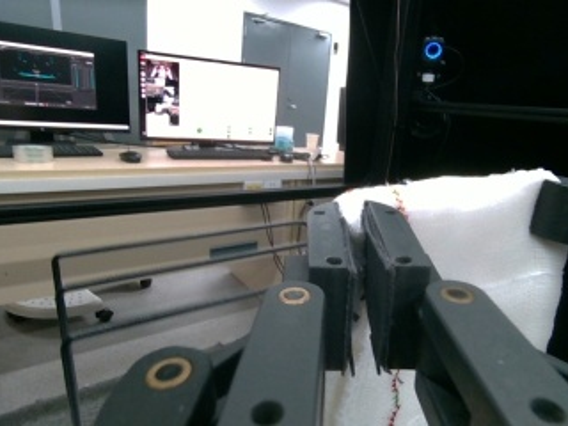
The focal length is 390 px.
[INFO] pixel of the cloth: (476, 220)
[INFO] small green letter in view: no
